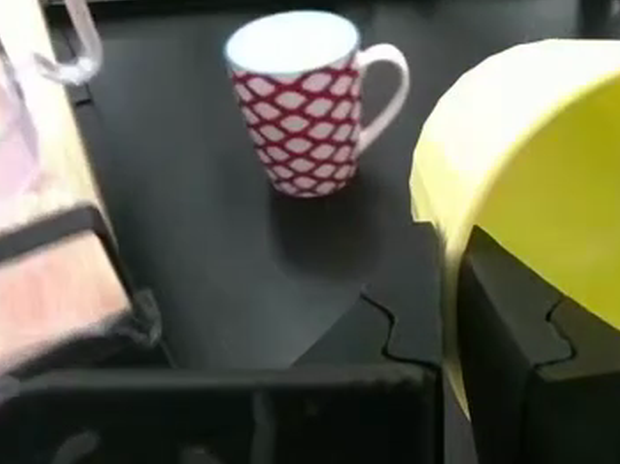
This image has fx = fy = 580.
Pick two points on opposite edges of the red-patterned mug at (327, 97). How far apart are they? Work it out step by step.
Real span ≈ 11.6 cm
Edges: (296, 11), (355, 173)
Span in pixels = √((355 − 296)² + (173 − 11)²) = 172 px
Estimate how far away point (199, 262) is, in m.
0.35
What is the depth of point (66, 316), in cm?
15.5
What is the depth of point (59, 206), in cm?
18.0
